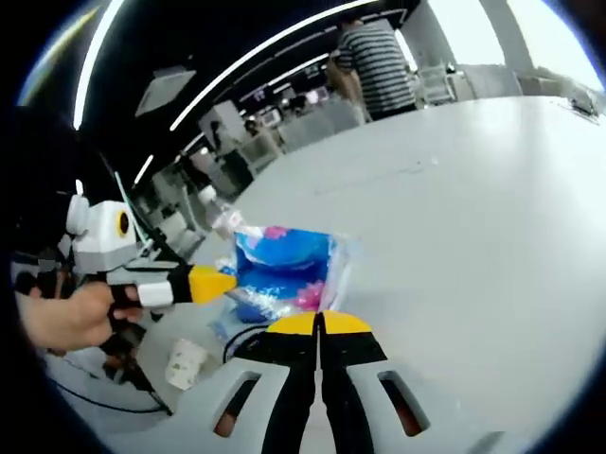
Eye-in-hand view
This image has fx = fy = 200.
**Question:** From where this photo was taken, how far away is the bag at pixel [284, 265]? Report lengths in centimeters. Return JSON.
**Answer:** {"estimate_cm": 16.8}

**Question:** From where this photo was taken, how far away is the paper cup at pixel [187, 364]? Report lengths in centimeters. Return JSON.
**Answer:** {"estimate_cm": 18.7}

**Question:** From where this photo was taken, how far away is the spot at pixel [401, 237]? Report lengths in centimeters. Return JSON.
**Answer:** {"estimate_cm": 27.3}

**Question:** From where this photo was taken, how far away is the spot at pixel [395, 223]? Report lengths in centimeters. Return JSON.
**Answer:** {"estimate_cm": 30.2}

